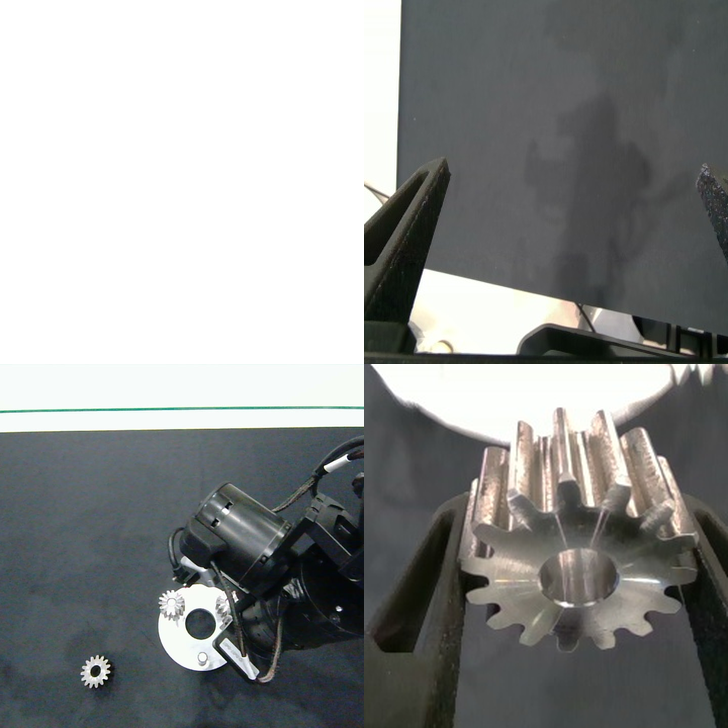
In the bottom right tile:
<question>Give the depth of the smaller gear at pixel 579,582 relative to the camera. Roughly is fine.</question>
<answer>approximately 11cm</answer>
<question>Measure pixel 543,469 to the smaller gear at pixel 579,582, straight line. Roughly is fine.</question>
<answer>approximately 3cm</answer>
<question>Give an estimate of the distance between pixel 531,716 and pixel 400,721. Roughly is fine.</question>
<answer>approximately 25cm</answer>
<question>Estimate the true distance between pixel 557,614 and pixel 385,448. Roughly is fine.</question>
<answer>approximately 13cm</answer>
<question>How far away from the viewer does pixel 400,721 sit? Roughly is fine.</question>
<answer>approximately 7cm</answer>
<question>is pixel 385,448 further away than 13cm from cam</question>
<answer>yes</answer>
